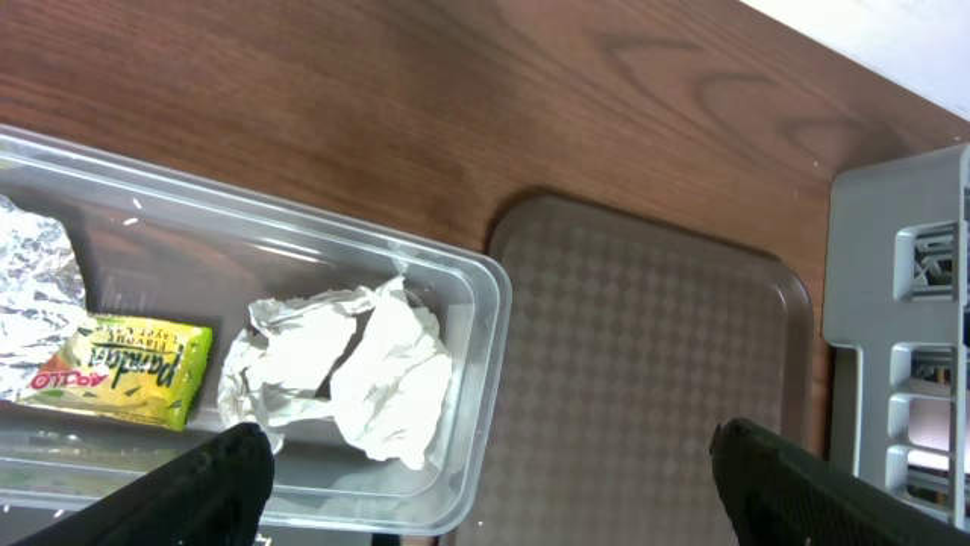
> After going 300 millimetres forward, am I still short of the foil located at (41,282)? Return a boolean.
False
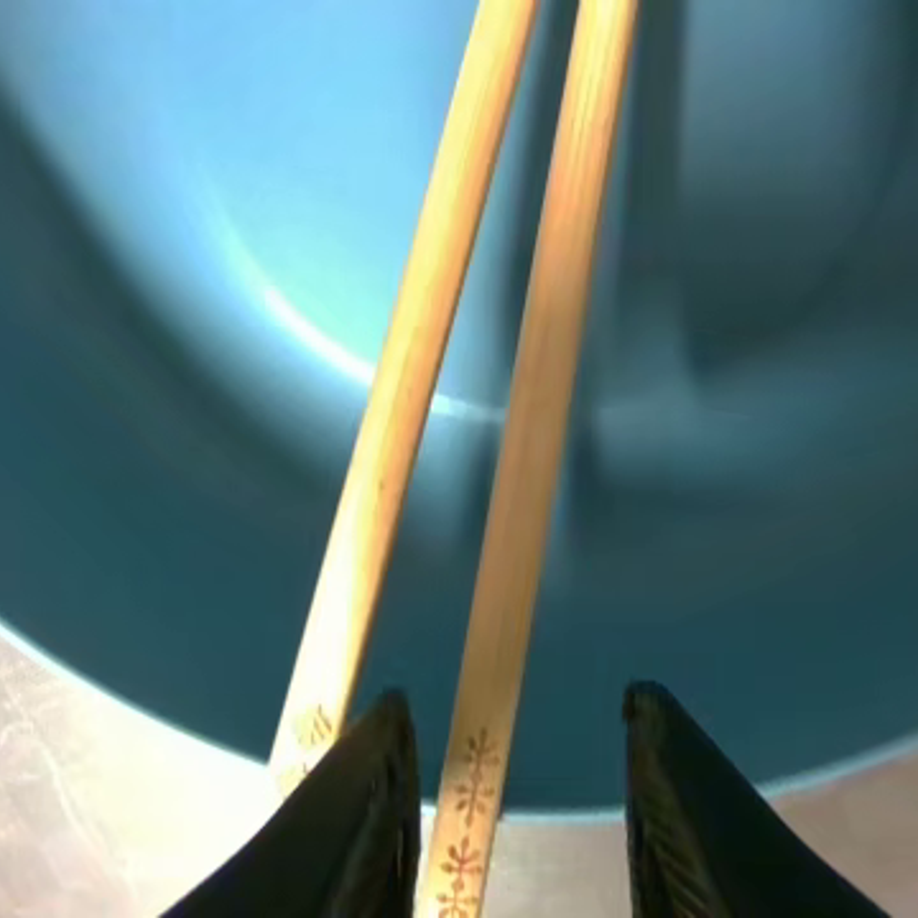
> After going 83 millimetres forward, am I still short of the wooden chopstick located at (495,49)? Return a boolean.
False
